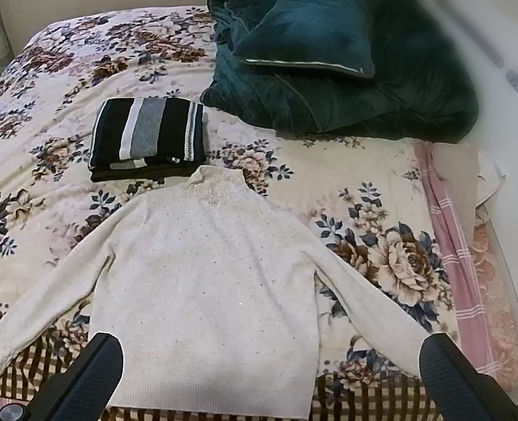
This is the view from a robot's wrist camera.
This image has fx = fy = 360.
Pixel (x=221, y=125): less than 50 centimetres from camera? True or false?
False.
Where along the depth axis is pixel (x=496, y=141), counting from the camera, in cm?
Estimated at 88.1 centimetres.
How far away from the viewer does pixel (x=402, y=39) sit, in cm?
I'd say 98.1 centimetres.
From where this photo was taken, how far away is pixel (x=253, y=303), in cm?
Maybe 67.1 centimetres.
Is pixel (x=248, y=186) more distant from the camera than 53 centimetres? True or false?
True.
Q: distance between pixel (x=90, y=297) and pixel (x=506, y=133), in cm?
roughly 115.2 centimetres
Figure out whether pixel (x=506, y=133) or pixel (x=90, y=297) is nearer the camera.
Pixel (x=90, y=297) is closest.
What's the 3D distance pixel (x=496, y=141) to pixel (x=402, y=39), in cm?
I'd say 43.4 centimetres.
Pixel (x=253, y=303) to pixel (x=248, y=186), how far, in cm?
That's roughly 30.4 centimetres.
